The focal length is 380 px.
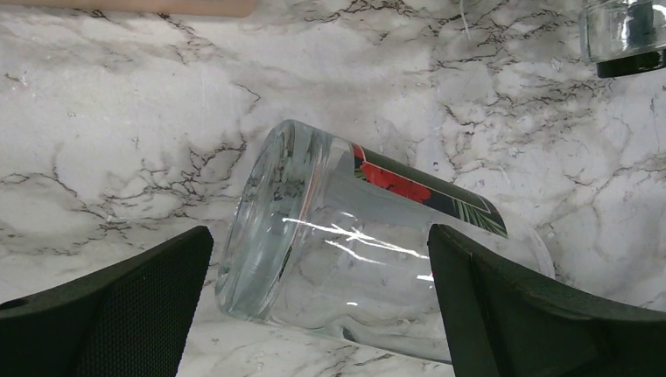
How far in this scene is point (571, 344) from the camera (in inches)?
2.42

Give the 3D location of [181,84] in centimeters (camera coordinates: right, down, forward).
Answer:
(-8.0, -5.5, 20.0)

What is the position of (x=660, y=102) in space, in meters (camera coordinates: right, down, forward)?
(0.258, -0.068, 0.292)

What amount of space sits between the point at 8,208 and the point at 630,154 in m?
0.409

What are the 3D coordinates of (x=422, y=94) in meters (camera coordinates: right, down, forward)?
(0.056, -0.059, 0.237)

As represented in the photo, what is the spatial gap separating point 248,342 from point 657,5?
268 millimetres

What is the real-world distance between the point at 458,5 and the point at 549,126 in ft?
0.354

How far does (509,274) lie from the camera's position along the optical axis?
0.093m

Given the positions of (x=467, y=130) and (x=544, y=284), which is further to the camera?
(x=467, y=130)

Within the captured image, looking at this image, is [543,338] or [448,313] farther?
[448,313]

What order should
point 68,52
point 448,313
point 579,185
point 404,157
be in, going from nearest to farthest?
point 448,313 < point 68,52 < point 404,157 < point 579,185

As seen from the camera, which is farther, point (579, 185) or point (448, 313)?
point (579, 185)

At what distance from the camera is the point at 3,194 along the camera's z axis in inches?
7.33

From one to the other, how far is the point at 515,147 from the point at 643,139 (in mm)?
122

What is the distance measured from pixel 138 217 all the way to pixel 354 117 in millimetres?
133

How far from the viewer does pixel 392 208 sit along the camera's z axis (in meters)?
0.164

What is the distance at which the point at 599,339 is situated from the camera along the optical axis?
2.15 inches

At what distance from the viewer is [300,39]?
0.700ft

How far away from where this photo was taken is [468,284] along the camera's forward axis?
0.350 ft

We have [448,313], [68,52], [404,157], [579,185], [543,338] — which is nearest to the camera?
[543,338]

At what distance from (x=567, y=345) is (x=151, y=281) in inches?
3.78

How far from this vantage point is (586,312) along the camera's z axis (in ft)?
0.214

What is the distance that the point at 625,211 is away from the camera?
298 millimetres
